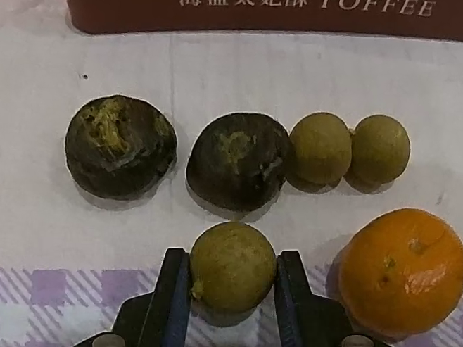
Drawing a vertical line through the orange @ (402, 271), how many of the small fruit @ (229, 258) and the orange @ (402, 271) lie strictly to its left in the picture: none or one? One
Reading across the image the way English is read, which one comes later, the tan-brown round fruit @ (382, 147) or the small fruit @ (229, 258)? The tan-brown round fruit
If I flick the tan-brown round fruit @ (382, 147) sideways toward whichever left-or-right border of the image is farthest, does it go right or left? Left
